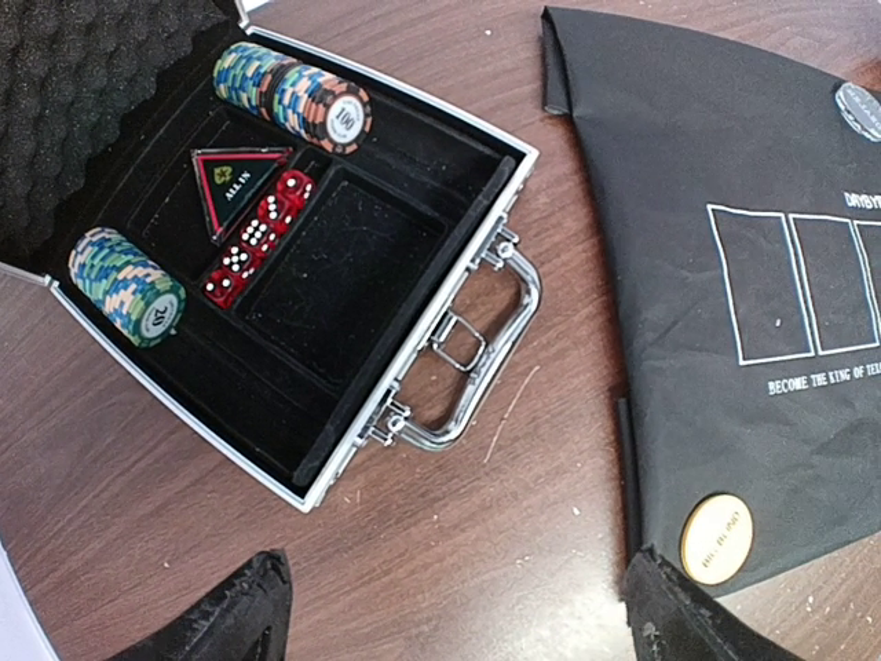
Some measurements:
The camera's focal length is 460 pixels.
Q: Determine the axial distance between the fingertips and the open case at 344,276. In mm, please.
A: 161
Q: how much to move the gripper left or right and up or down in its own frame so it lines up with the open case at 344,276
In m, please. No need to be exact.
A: left 0.06, then up 0.02
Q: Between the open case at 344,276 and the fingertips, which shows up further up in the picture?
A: the open case at 344,276
